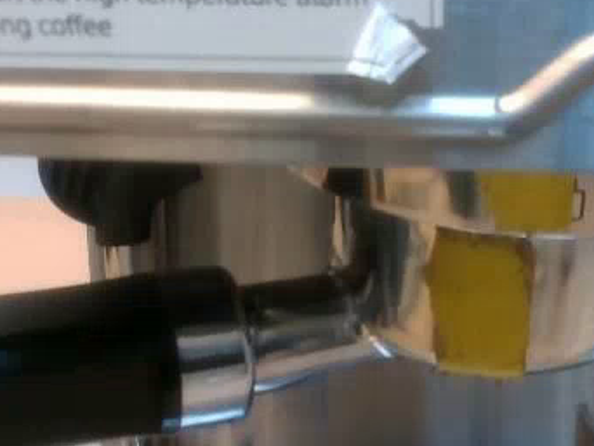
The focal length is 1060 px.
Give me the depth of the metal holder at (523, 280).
0.168 m
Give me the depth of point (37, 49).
0.128 m
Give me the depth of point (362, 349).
0.195 m
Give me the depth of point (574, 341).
0.174 m
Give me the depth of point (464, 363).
0.178 m
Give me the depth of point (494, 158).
0.127 m
